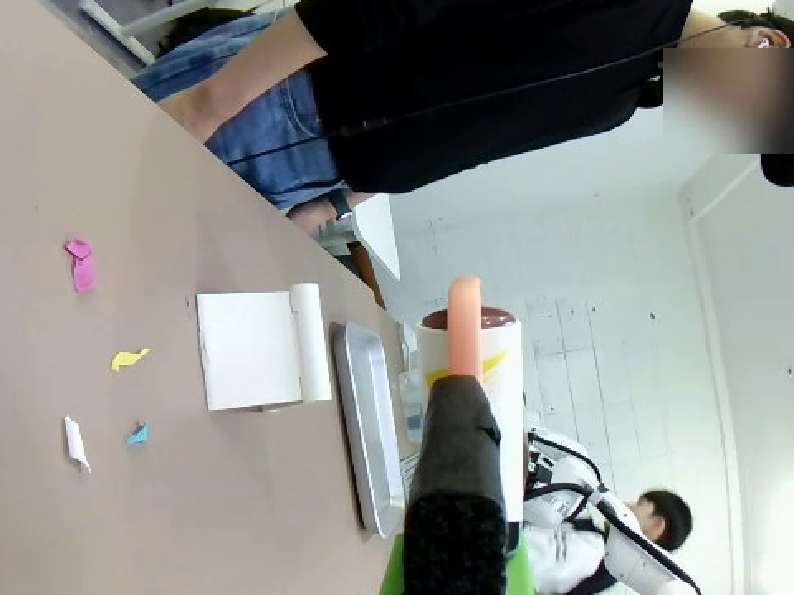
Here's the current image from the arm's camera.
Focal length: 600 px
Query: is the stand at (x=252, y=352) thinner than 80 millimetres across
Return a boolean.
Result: False
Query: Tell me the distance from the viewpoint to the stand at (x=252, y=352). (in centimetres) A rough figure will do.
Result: The depth is 52 centimetres.
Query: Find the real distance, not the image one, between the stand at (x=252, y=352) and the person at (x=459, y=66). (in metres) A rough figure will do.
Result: roughly 0.44 metres
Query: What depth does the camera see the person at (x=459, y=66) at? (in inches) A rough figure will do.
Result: I'd estimate 27 inches.
